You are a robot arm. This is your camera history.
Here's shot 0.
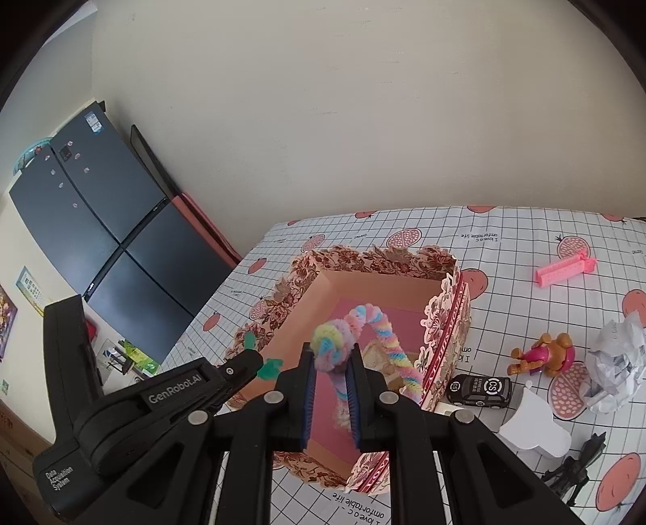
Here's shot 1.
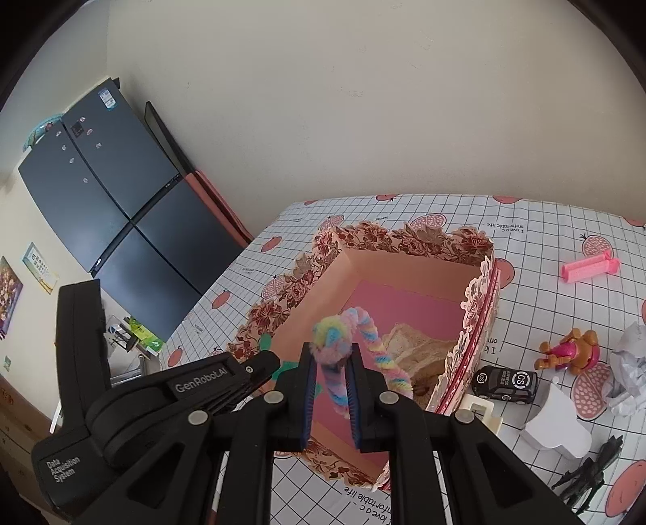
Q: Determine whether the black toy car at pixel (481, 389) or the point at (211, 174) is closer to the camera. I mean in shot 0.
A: When the black toy car at pixel (481, 389) and the point at (211, 174) are compared by distance to the camera, the closer is the black toy car at pixel (481, 389).
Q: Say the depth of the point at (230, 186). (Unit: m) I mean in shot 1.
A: From the lens, the point at (230, 186) is about 1.254 m away.
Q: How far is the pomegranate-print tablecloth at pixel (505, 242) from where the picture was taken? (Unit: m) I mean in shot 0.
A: The z-distance from the camera to the pomegranate-print tablecloth at pixel (505, 242) is 0.321 m.
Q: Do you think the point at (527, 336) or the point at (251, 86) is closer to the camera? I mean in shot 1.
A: Between the point at (527, 336) and the point at (251, 86), the one that comes first in depth is the point at (527, 336).
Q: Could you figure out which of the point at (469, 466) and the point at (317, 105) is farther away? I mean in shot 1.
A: Checking the point at (469, 466) against the point at (317, 105), the farther from the camera turns out to be the point at (317, 105).
